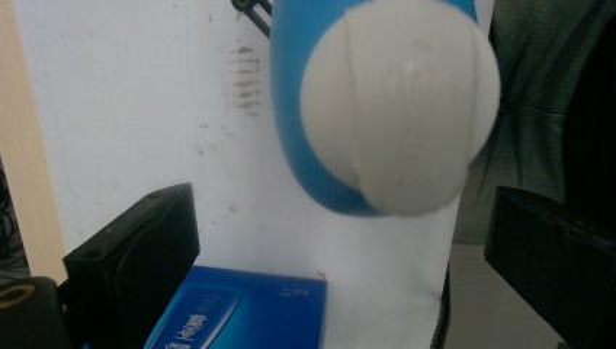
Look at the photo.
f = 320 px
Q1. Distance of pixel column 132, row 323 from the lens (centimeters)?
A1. About 6.5 cm.

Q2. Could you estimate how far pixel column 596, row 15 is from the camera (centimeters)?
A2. The camera is 34.4 cm from pixel column 596, row 15.

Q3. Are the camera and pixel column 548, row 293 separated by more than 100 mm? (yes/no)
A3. No.

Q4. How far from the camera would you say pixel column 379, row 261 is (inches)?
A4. Around 14.8 in.

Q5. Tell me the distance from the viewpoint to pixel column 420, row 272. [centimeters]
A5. Roughly 37.4 cm from the viewpoint.

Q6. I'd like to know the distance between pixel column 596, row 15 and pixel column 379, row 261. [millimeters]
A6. Straight line: 362 mm.

